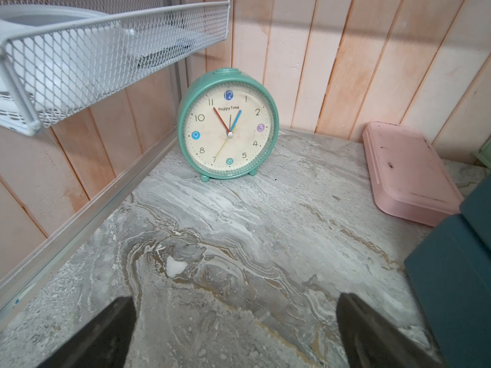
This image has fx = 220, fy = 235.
> From the fingertips, how far forward (along the gripper axis) is the pink case at (417,193), in centimetres?
Roughly 14.7 cm.
> need to line the fingers up with the pink case at (417,193), which way, left or right?
Right.
